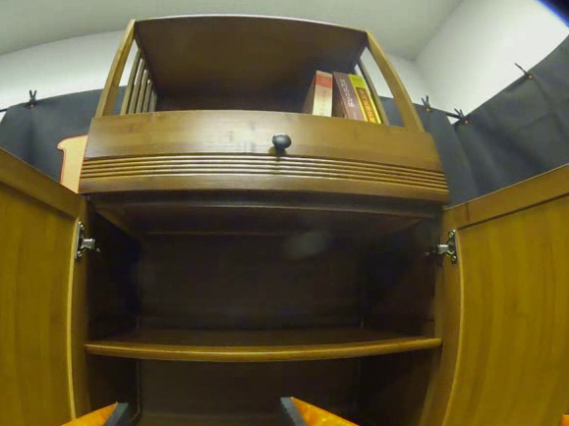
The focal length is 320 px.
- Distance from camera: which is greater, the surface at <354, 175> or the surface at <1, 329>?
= surface at <354, 175>
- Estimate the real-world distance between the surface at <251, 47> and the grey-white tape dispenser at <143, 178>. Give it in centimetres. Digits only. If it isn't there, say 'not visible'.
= not visible
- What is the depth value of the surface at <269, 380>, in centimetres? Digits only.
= 69.0
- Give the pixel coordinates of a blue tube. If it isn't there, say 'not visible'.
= not visible
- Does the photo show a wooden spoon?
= no
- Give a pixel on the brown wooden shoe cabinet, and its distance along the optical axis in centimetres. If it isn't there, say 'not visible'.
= <262, 171>, 43.6cm
